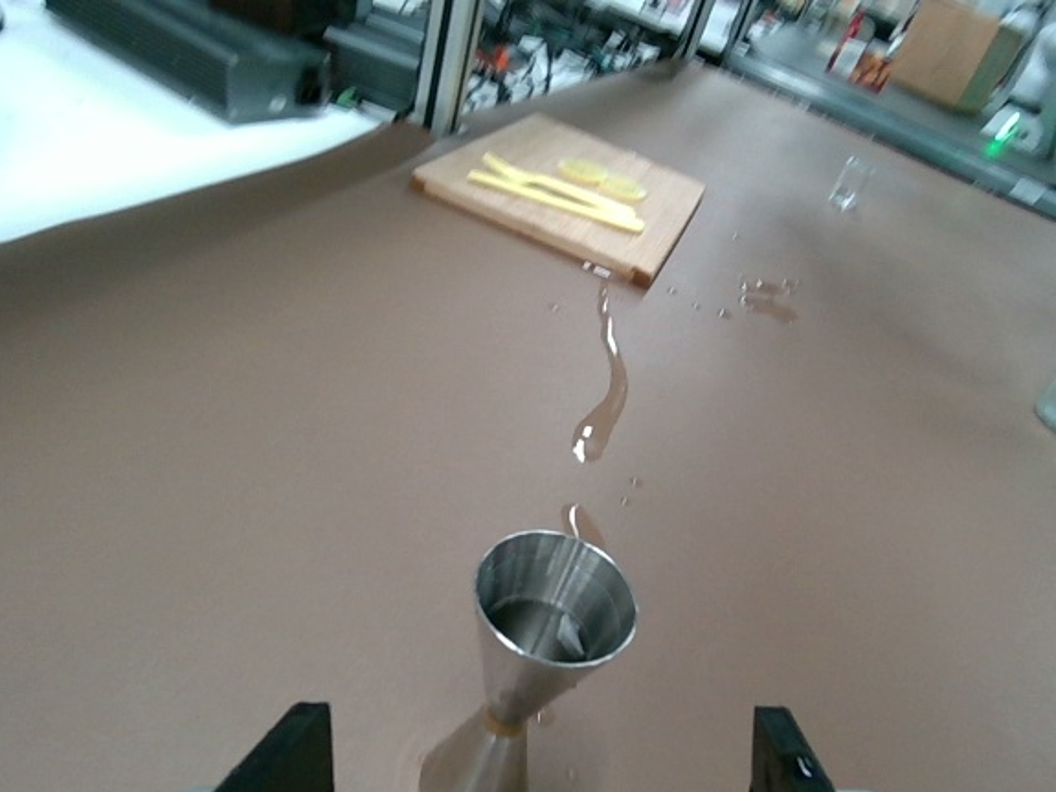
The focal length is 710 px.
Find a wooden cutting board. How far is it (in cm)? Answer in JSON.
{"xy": [537, 142], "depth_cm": 80.4}
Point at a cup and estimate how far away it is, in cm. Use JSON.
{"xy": [854, 175], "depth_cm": 130.1}
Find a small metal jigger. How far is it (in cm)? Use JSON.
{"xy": [557, 607], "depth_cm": 22.8}
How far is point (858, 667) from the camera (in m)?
0.374
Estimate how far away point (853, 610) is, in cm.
40.7
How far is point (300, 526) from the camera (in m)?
0.328
